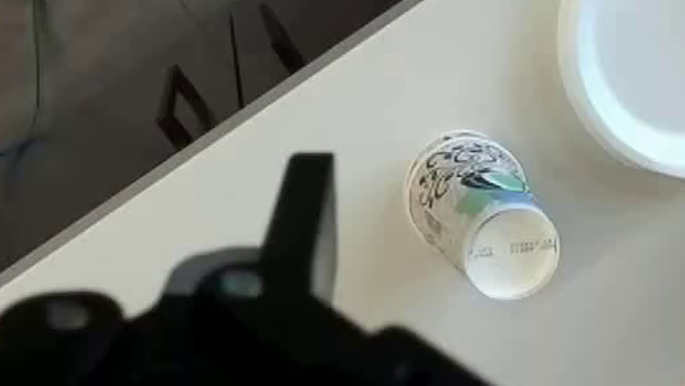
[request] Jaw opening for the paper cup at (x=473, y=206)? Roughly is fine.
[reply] Around 7 centimeters
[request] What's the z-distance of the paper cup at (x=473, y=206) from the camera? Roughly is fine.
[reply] Around 60 centimeters
